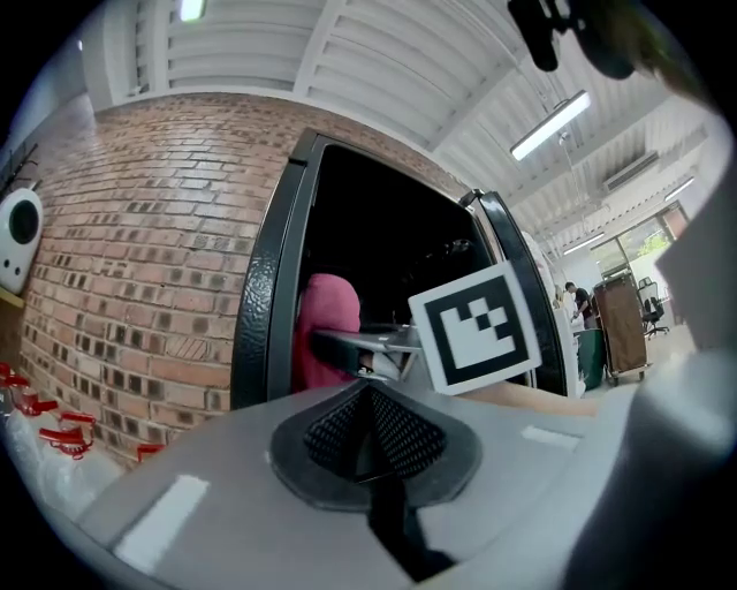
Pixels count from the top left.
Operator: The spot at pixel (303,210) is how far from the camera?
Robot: Estimated at 13.5cm.
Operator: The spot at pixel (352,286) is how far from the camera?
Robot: Estimated at 49.8cm.
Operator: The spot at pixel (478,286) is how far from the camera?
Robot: Estimated at 9.0cm.
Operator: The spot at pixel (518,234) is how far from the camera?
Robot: Estimated at 24.9cm.
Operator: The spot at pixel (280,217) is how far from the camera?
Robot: Estimated at 12.3cm.
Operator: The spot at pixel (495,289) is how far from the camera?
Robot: Estimated at 8.6cm.
